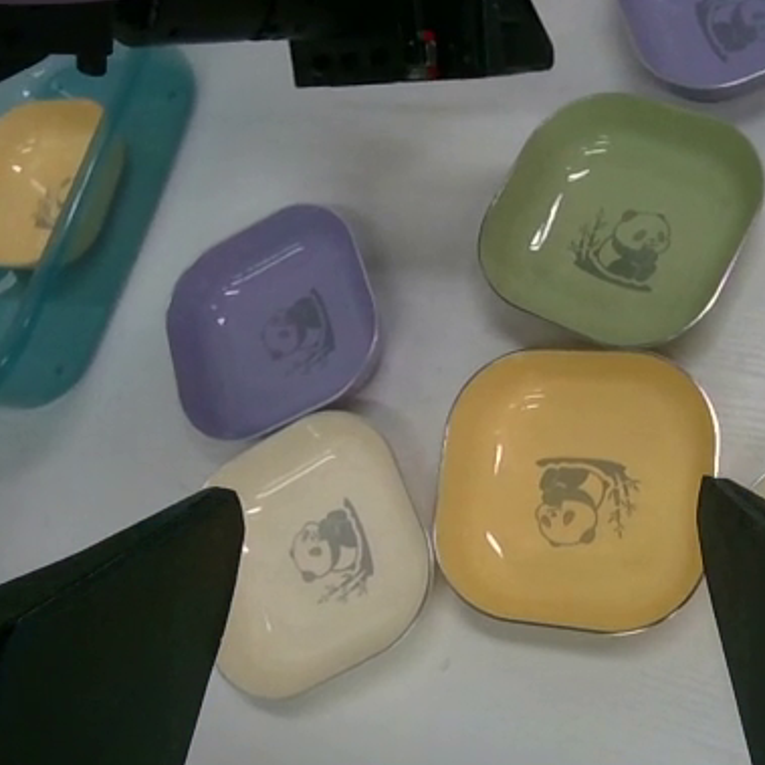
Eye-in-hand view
- Approach-axis distance from fingertips to the yellow plate seen at (578, 491), please. Answer in a sentence.
- I'd say 158 millimetres.
- Which side of the fingers is the yellow plate seen at (578, 491) on, and how far over? Answer in a sentence.
- It's 50 millimetres to the right.
